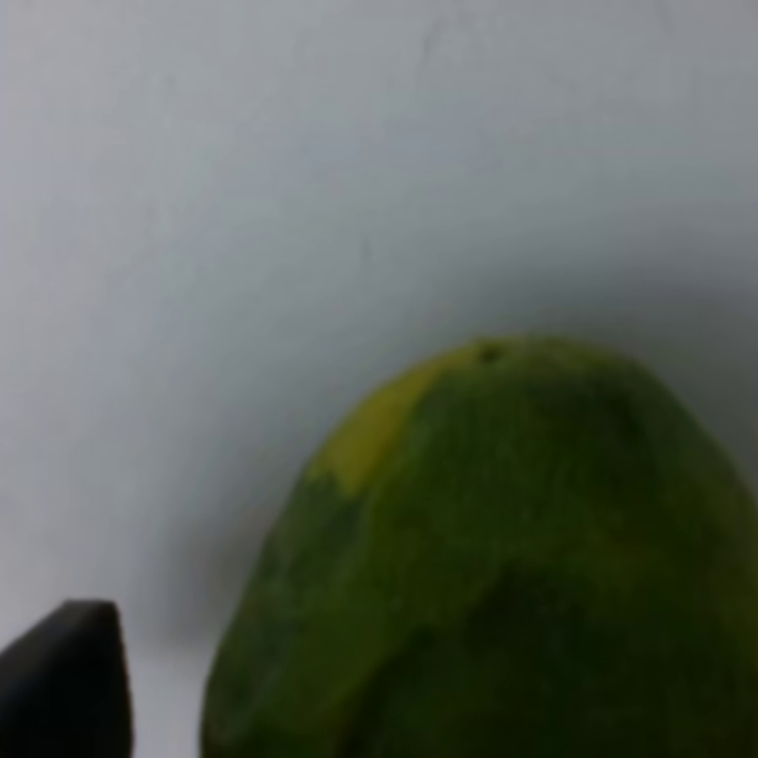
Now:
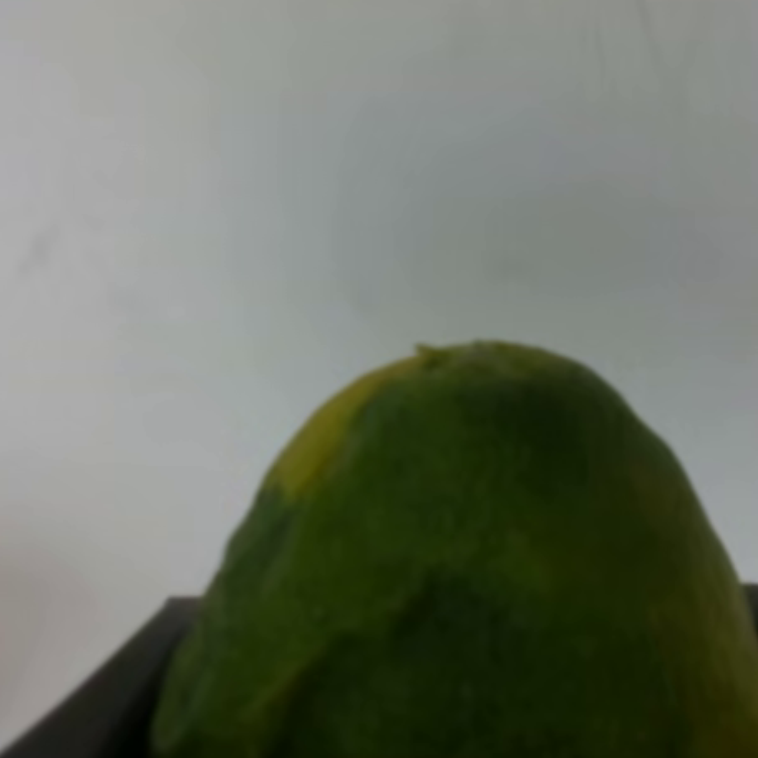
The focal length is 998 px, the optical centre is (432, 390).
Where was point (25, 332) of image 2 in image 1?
out of view
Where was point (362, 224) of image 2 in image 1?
[334, 331]
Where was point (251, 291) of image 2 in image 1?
[181, 447]
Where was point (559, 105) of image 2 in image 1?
[618, 112]
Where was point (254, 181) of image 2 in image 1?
[164, 285]
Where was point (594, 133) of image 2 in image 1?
[679, 149]
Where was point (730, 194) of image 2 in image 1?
out of view
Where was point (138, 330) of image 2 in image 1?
[25, 522]
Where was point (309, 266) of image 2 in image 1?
[262, 401]
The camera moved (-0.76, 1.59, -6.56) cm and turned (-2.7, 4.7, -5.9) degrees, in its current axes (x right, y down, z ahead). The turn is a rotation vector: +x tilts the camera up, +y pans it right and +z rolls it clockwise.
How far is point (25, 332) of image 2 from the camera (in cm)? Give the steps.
Same point in image 1: out of view, so can't triangulate
Depth: about 18.9 cm
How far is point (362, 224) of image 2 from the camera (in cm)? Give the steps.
Same point in image 1: (334, 331)
Lens distortion: small
Corrected for the turn = (334, 331) rotated by (2.7, -4.7, 5.9) degrees = (259, 269)
Disparity in x = 259 - 362 = -103 px
Pixels from centre = 259 - 432 = -173 px
Depth = (focal length * move right - pixels from centre * move ahead) / disparity = (998 * (-0.76) - (-173) * (-6.56)) / (-103) = (-758.48 - 1134.88) / (-103) = -1893.36 / (-103) = 18.4 cm
